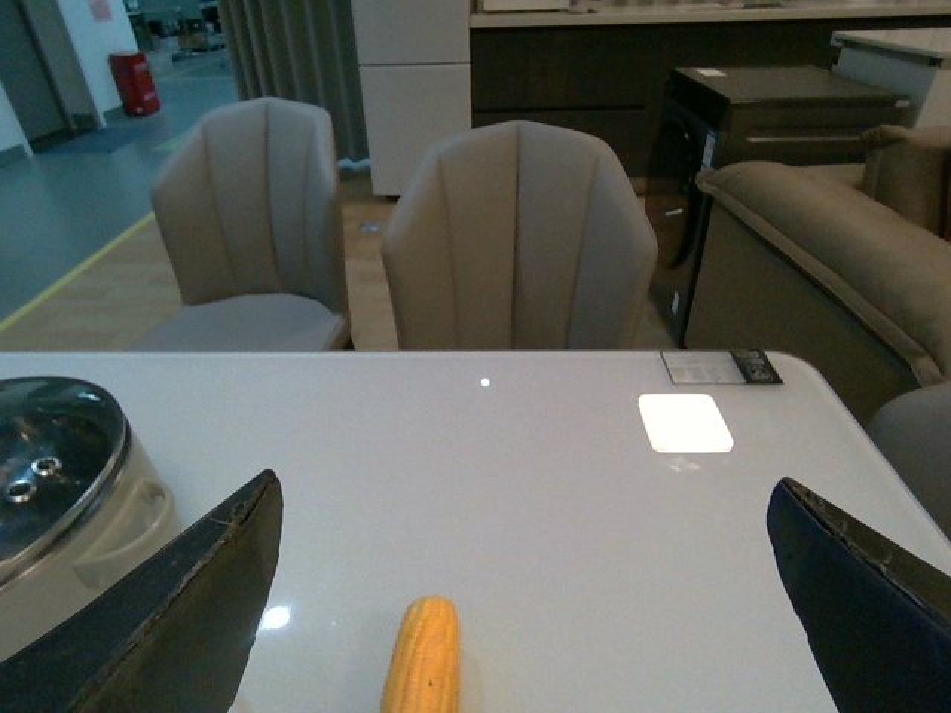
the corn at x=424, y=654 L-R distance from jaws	4.1 cm left
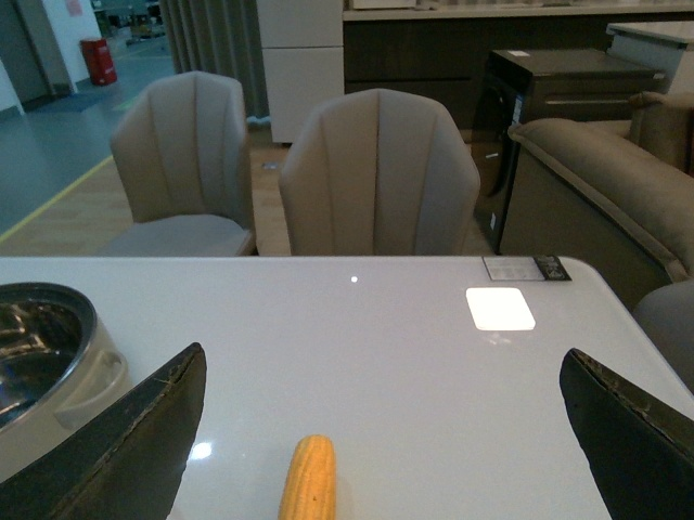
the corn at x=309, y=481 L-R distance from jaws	4.1 cm left
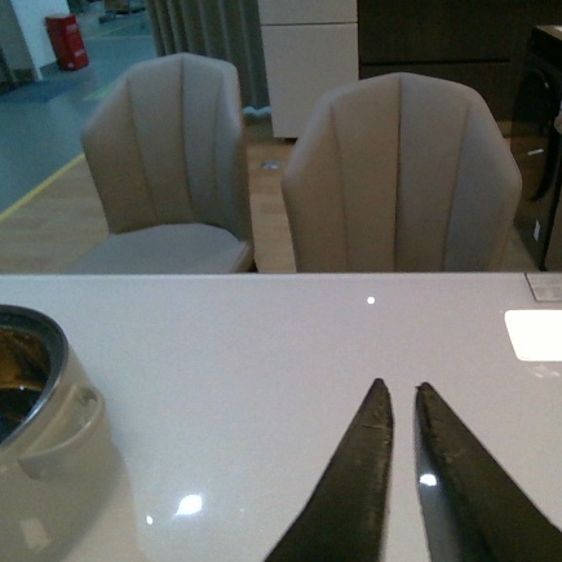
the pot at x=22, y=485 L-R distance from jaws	24.6 cm left
